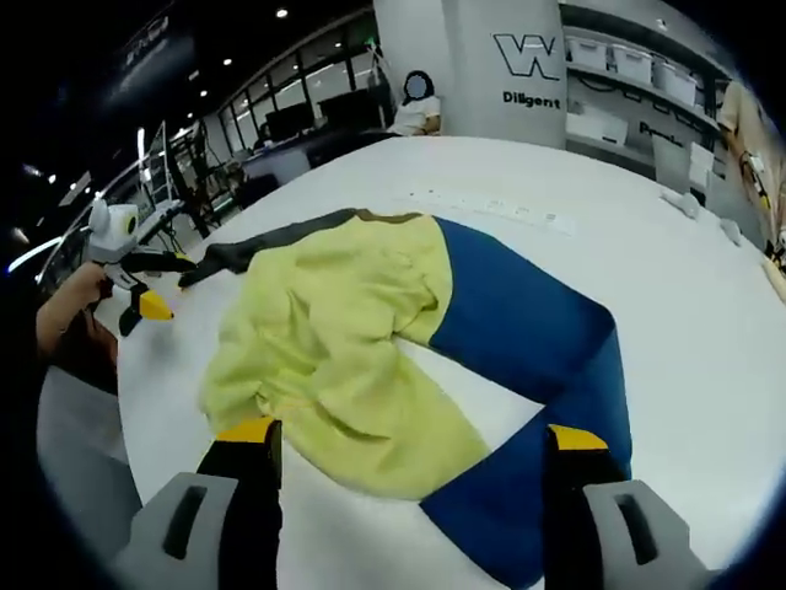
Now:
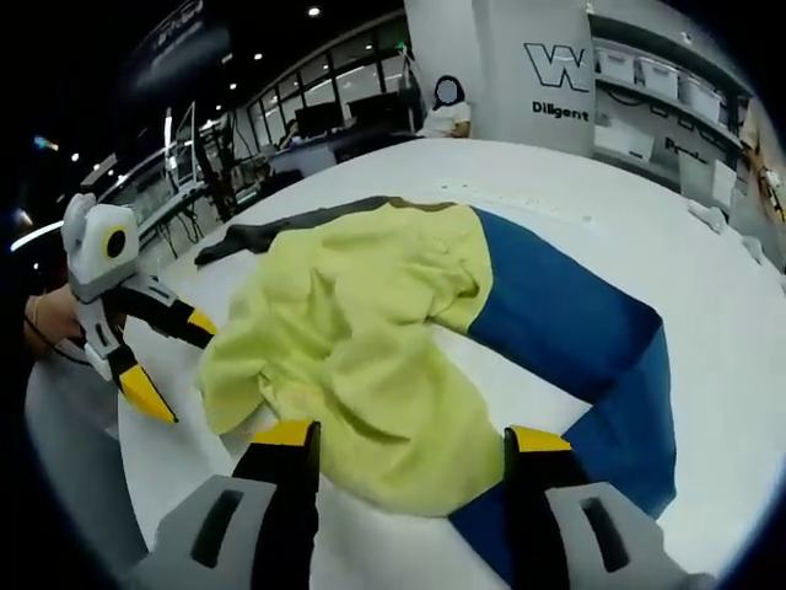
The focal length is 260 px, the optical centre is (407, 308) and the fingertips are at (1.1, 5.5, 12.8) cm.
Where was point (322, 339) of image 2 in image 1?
[305, 358]
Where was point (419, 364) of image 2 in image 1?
[391, 376]
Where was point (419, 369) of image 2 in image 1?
[391, 380]
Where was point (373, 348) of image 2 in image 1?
[350, 364]
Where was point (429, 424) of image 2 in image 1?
[405, 425]
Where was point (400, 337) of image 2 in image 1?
[372, 353]
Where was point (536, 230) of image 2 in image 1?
[498, 236]
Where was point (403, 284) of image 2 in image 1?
[368, 304]
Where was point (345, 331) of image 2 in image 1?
[324, 350]
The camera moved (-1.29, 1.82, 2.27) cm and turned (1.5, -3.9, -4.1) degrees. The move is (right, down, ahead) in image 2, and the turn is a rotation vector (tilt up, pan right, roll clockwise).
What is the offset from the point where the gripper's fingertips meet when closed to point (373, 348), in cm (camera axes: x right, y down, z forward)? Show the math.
Match in image 1: (350, 364)
Lens distortion: too large to triangulate
Estimated depth ≈ 14.2 cm
Right of the camera = (x − centre x) × depth ÷ focal length = (373 − 407) × 14.2 ÷ 260 = -1.9 cm
Down from the camera = (y − centre y) × depth ÷ focal length = (348 − 308) × 14.2 ÷ 260 = 2.2 cm
Offset = (right, down, depth) − fingertips = (-1.9, 2.2, 14.2) − (1.1, 5.5, 12.8) = (-3.0, -3.3, 1.4) cm
Would closing now pinch that exact spot? no
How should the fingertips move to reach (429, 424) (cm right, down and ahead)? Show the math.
Match in image 1: (405, 425)
Lens distortion: too large to triangulate
Estimated depth ≈ 12.9 cm
Right of the camera ≈ 1.2 cm
Down from the camera ≈ 6.2 cm
Offset = (right, down, depth) − fingertips = (1.2, 6.2, 12.9) − (1.1, 5.5, 12.8) = (0.1, 0.7, 0.1) cm
Would closing now pinch that exact spot? yes
